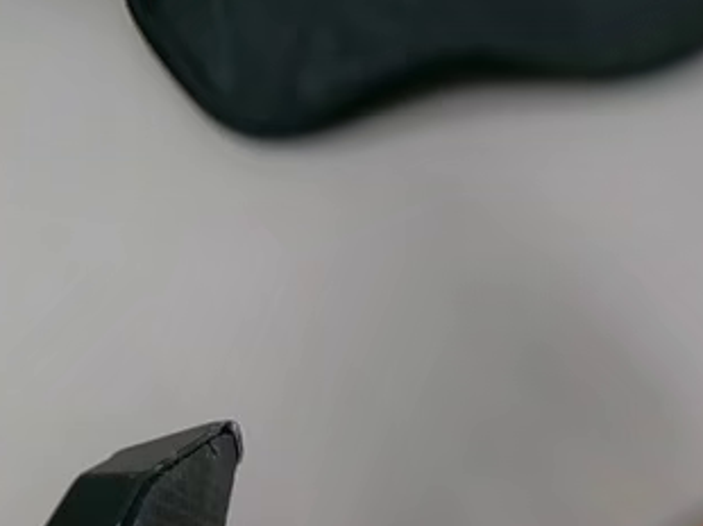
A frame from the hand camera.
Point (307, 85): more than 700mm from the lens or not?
no
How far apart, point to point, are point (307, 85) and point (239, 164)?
40mm
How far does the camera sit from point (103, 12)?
326mm
